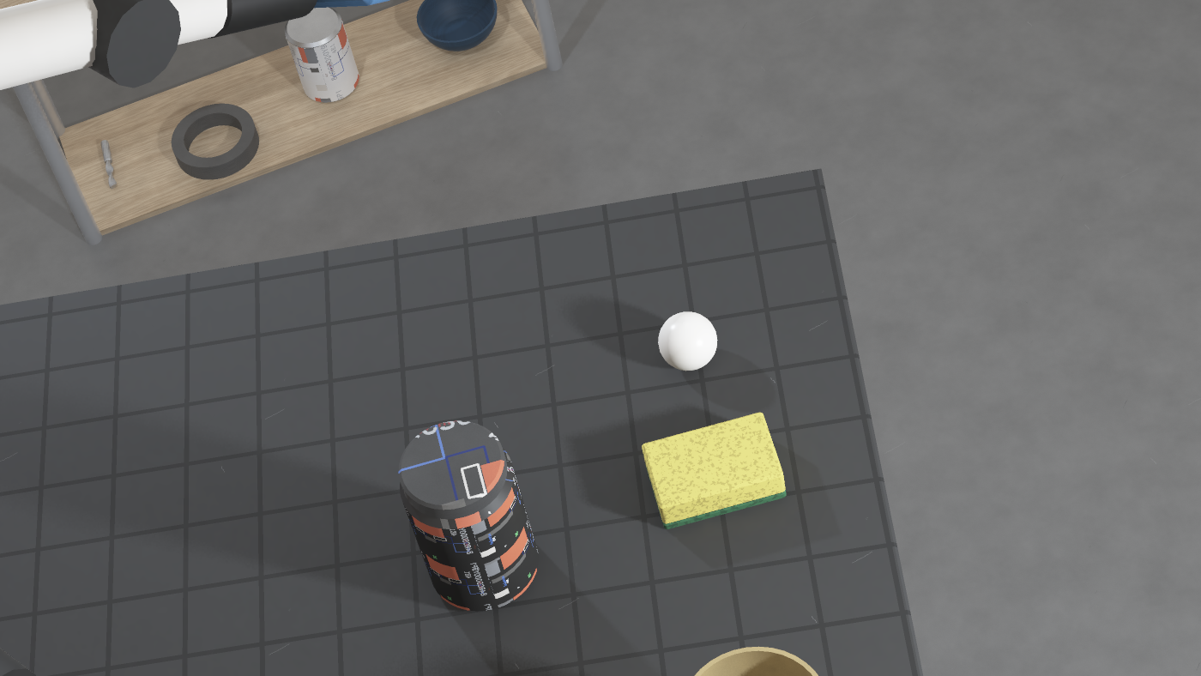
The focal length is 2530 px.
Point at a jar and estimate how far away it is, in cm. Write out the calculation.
Pixel: (467, 516)
Opposite edges: (415, 535), (521, 496)
Size in the image = √((521 - 415)² + (535 - 496)²) = 113 px
Actual size ≈ 7.2 cm
Distance from the camera = focal length × actual size / size in the image = 2530 × 7.2 / 113 = 161.2 cm
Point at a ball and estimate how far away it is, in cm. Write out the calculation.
Pixel: (687, 341)
Opposite edges: (687, 311), (687, 370)
Size in the image = 370 - 311 = 59 px
Actual size ≈ 4.1 cm
Distance from the camera = focal length × actual size / size in the image = 2530 × 4.1 / 59 = 175.8 cm
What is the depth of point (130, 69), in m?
1.342
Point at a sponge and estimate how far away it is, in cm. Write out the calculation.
Pixel: (714, 470)
Opposite edges: (652, 487), (775, 453)
Size in the image = √((775 - 652)² + (487 - 453)²) = 128 px
Actual size ≈ 8.6 cm
Distance from the camera = focal length × actual size / size in the image = 2530 × 8.6 / 128 = 170.0 cm
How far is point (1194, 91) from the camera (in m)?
3.072
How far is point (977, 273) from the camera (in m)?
2.951
